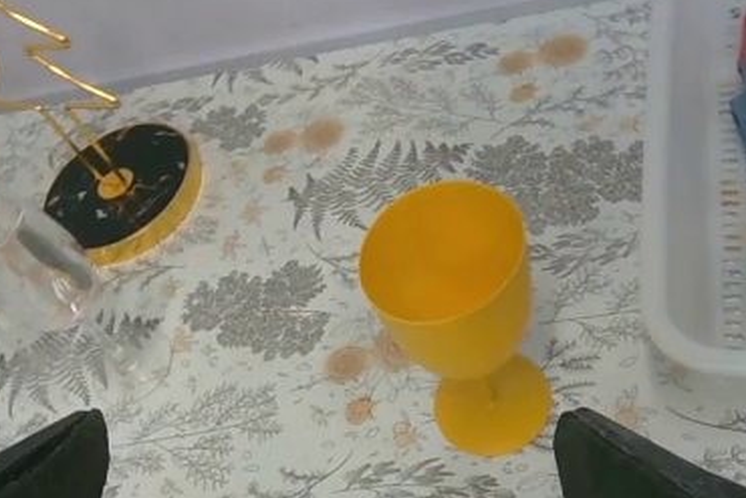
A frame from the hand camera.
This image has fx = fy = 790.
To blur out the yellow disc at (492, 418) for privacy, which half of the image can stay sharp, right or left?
Left
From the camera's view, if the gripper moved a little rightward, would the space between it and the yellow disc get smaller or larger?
Smaller
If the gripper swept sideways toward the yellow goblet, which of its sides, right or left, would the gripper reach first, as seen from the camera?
Left
